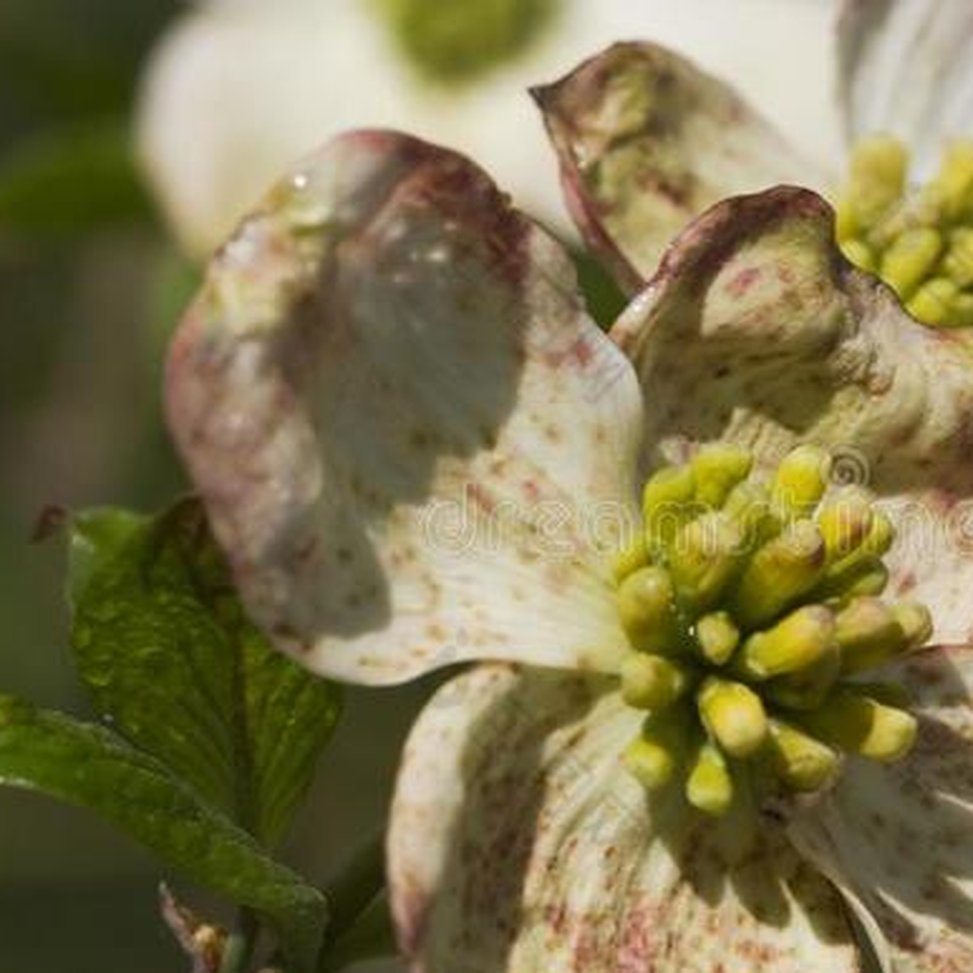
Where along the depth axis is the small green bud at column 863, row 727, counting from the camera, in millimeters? approximately 169mm
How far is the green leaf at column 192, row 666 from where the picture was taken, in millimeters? approximately 168mm
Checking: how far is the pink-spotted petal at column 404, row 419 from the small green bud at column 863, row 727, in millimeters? approximately 23mm
